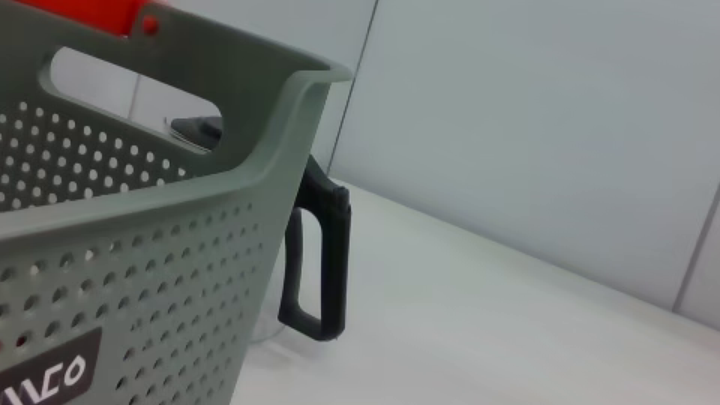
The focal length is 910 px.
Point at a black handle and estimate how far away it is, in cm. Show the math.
Position in the image: (321, 198)
Endpoints: (310, 337), (323, 173)
Size in the image = √((323 - 310)² + (337 - 173)²) = 165 px
Real size ≈ 9.7 cm
Depth = focal length × real size / size in the image = 910 × 9.7 / 165 = 53.5 cm
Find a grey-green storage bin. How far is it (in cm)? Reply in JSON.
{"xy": [63, 267], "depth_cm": 24.5}
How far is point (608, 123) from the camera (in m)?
0.871
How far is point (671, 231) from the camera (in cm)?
85.2
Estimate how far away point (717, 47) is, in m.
0.827
